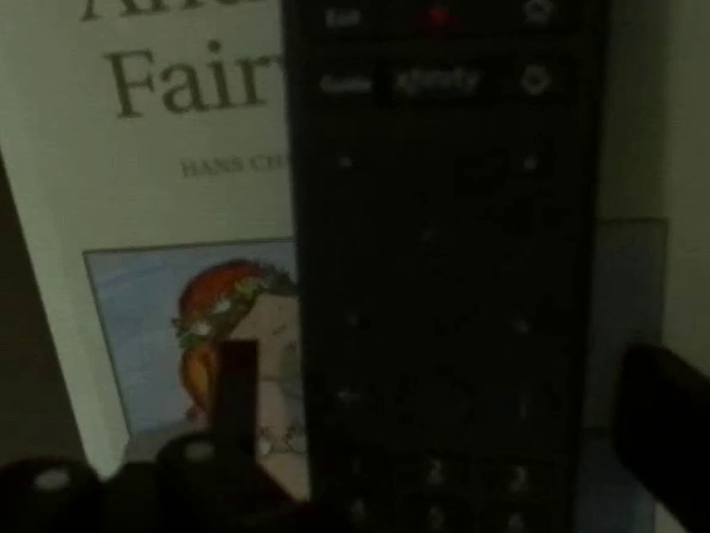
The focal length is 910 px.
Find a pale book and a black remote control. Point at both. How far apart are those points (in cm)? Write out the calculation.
Pale book: at (42, 43), depth: about 15.5 cm
Black remote control: at (443, 229), depth: about 12.8 cm
Offset across the image: about 7.2 cm
Depth offset = 15.5 - 12.8 = 2.7 cm
Straight-line distance = sqrt(offset across the image^2 + depth offset^2) = sqrt(7.2^2 + 2.7^2) = 7.7 cm
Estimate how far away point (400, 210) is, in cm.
12.8
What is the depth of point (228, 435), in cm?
12.6
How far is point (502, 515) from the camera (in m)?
0.146
